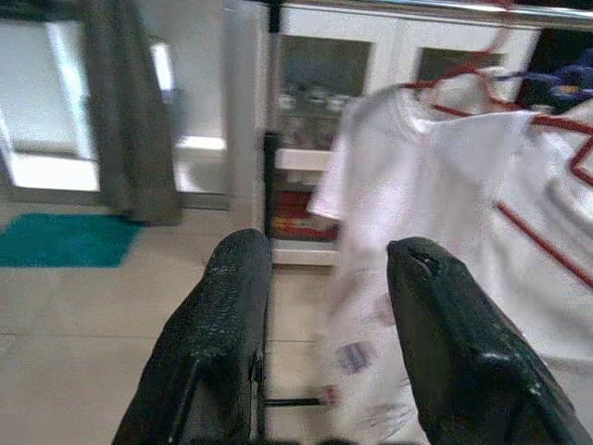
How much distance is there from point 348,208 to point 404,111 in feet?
0.611

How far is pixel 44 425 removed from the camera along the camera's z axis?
2.793ft

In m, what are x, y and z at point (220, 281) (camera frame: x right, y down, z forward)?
(-0.016, 0.012, 0.073)

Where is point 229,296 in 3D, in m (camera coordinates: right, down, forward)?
(-0.013, 0.014, 0.068)

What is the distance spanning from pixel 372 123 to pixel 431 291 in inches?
21.60

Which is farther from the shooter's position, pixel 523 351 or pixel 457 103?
pixel 457 103

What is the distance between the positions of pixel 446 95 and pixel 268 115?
26.3 cm

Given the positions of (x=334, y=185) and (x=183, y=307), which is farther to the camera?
(x=334, y=185)

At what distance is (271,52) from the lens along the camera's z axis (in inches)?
18.69

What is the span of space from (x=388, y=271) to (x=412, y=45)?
3.262 feet

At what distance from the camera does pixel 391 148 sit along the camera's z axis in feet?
1.886

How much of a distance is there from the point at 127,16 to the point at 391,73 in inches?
30.13

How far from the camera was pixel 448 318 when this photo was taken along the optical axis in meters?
0.068

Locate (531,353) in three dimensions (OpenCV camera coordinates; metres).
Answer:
(0.038, 0.022, 0.063)

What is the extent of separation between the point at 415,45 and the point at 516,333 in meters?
1.028

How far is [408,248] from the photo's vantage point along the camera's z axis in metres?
0.089

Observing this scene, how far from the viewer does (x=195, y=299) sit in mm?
71

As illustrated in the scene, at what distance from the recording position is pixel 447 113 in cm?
51.5

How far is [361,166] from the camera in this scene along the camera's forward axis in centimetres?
62.5

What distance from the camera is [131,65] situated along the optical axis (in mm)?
1138
